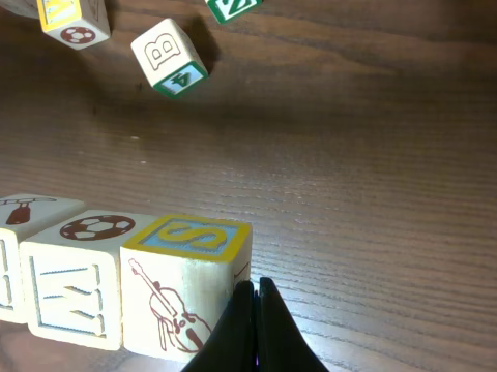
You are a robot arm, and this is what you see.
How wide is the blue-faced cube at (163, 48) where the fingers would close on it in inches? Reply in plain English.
About 1.2 in, judging by the image.

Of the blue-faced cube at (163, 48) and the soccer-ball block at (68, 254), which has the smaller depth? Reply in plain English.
It's the soccer-ball block.

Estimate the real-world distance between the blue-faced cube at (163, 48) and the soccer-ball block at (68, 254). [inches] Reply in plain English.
Roughly 5.3 in.

